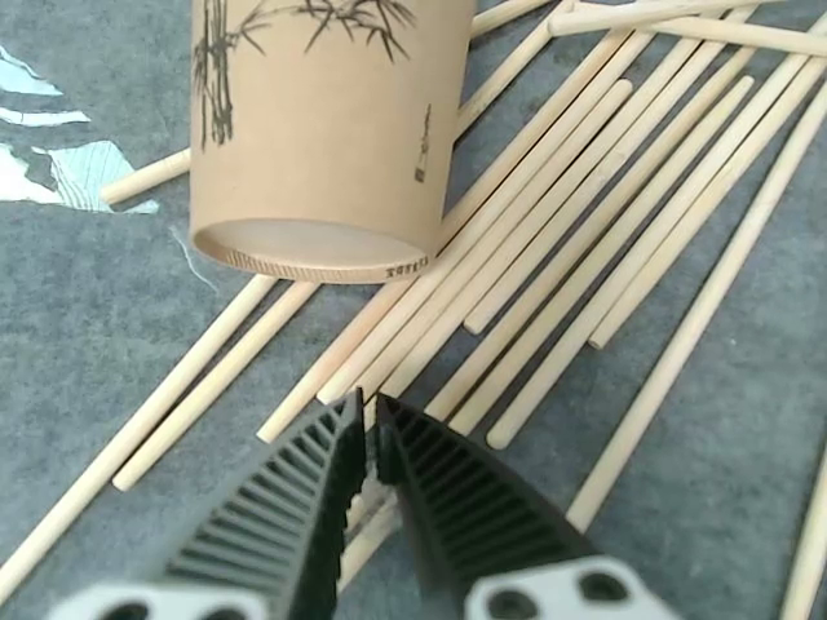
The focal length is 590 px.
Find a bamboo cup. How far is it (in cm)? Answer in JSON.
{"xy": [323, 129], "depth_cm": 10.3}
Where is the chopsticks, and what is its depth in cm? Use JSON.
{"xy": [582, 233], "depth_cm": 15.7}
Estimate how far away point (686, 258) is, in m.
0.16
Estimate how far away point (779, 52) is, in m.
0.17
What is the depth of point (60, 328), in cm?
15.2
